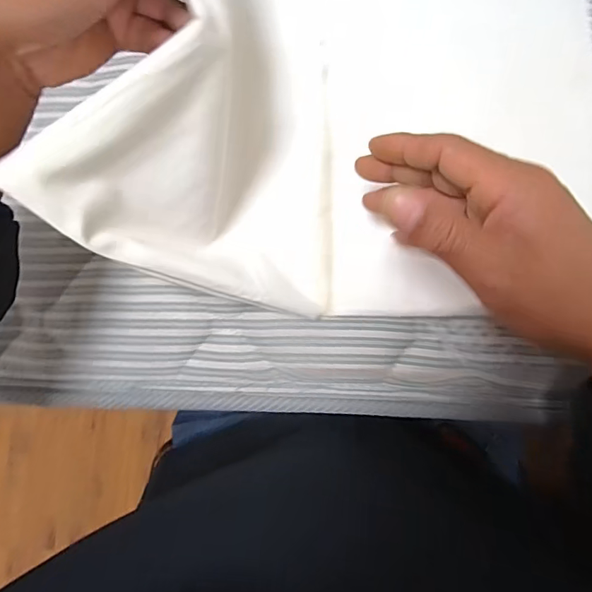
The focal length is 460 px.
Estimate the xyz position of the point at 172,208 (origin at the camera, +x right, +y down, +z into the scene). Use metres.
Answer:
(-0.072, -0.053, 0.272)

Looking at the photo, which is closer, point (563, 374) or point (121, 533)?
point (121, 533)

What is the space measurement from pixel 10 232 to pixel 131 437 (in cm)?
93.3

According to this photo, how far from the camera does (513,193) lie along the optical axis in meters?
0.20

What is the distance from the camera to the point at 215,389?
0.35 meters

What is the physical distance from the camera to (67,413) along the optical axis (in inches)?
43.00

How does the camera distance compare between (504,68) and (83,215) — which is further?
(504,68)

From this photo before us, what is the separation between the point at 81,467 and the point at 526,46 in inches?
44.82

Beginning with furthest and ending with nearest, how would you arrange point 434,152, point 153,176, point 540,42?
point 540,42, point 153,176, point 434,152

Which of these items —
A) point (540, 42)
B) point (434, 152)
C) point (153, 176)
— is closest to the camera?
point (434, 152)

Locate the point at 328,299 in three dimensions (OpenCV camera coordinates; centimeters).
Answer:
(2.3, 0.0, 32.1)

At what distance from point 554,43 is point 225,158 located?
0.26 meters

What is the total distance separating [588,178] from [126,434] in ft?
3.44

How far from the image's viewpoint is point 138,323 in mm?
347

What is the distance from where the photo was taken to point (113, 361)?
35.4cm

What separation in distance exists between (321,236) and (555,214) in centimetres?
16.1

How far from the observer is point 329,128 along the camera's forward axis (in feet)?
1.06

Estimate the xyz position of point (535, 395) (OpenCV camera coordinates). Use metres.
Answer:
(0.165, 0.066, 0.326)

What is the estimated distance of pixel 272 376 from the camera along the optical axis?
34.3 centimetres

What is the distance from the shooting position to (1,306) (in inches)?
10.21

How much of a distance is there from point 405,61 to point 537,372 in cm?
24.1

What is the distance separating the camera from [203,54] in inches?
8.17

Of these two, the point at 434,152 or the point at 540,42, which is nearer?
the point at 434,152
